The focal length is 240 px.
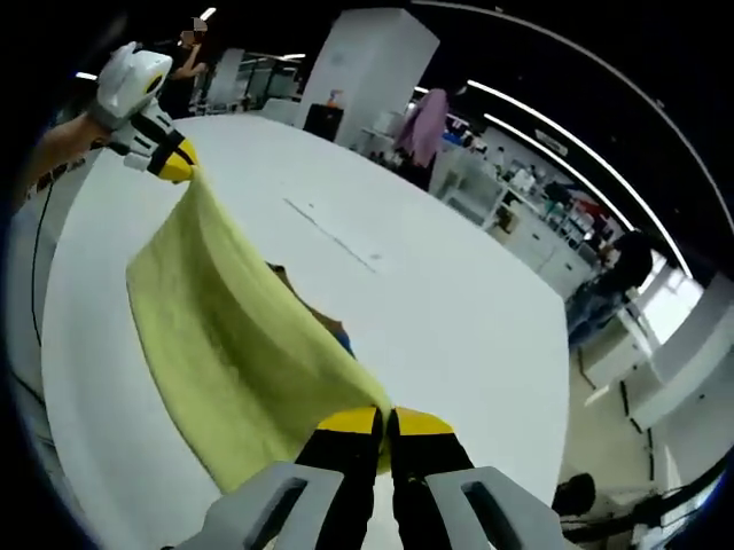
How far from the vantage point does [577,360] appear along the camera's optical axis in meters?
1.940

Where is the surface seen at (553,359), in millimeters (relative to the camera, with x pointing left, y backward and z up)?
(-382, -429, -141)

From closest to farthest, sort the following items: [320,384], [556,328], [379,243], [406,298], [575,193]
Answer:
[320,384] < [406,298] < [379,243] < [556,328] < [575,193]

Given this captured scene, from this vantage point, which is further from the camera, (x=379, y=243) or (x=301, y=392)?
(x=379, y=243)

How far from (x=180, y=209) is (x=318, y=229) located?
0.268 meters

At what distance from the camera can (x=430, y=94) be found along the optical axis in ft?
4.151

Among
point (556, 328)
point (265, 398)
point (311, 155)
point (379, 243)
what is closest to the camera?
point (265, 398)

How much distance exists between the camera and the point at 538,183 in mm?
4512

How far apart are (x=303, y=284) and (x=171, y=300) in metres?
0.181

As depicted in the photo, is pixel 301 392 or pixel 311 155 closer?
pixel 301 392

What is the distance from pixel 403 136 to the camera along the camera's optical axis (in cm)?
151.1

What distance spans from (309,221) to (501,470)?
0.517 metres

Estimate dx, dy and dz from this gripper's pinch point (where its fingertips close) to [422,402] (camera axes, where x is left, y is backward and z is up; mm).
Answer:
(-37, -135, -70)

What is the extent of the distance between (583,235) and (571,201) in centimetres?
87.5

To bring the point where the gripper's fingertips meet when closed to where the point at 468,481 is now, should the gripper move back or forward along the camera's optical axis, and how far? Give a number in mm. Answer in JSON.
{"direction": "back", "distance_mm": 77}

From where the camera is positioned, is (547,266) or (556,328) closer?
(556,328)

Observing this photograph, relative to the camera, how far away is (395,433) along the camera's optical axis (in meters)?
0.090

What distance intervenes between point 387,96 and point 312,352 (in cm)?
335.1

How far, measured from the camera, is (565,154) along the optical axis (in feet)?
12.601

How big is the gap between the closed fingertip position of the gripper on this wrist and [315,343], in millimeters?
56

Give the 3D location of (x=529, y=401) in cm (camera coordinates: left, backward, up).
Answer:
(-24.3, -31.8, -17.4)

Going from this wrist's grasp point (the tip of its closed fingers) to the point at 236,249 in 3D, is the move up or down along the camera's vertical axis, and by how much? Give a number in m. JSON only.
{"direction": "up", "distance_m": 0.090}

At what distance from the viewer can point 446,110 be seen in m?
1.351

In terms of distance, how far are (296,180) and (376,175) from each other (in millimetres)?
357

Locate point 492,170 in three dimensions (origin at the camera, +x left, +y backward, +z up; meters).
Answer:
(-1.013, -1.836, 1.144)

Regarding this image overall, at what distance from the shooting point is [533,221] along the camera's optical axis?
1.855m

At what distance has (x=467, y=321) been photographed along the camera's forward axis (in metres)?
0.403
